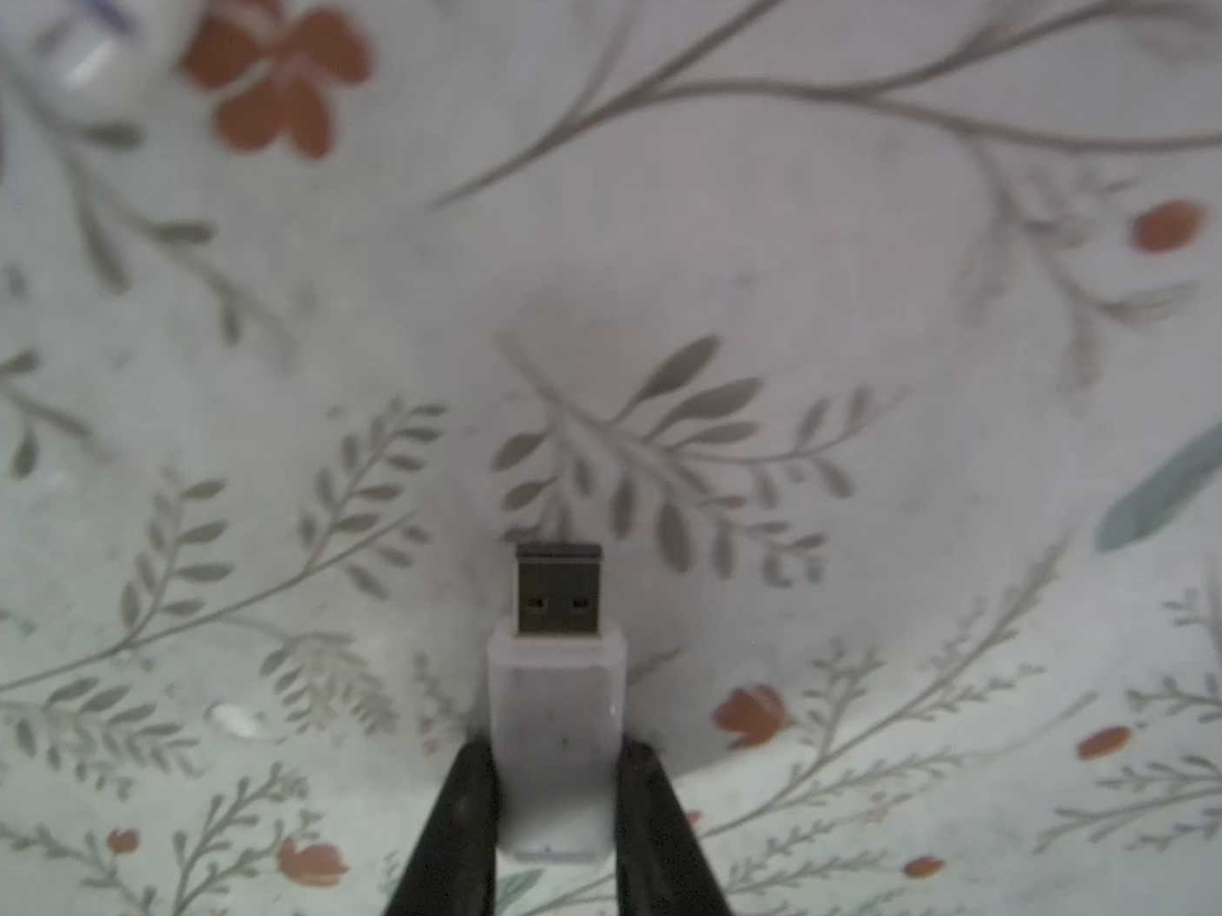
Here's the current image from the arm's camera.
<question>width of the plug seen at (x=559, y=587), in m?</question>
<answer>0.020</answer>
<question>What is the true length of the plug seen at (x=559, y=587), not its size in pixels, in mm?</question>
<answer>51</answer>
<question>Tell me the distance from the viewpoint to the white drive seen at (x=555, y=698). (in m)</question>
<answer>0.084</answer>
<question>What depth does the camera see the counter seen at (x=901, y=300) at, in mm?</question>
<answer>72</answer>
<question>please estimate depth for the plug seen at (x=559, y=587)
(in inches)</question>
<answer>3.3</answer>
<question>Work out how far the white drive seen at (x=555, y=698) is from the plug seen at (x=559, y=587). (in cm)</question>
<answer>1.5</answer>
